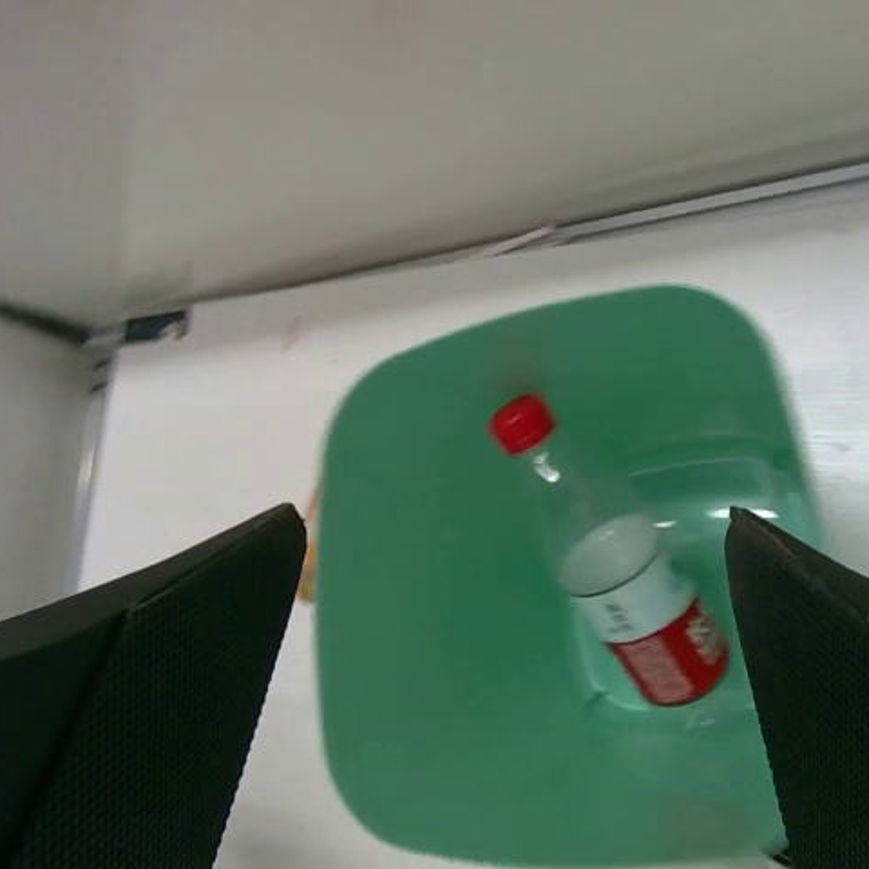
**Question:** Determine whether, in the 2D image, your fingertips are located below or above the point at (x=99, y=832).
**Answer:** above

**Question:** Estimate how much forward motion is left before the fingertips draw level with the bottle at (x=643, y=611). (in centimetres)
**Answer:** 9.6 cm

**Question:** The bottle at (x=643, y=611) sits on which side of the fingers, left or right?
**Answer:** right

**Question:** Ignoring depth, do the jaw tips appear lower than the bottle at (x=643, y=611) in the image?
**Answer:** no

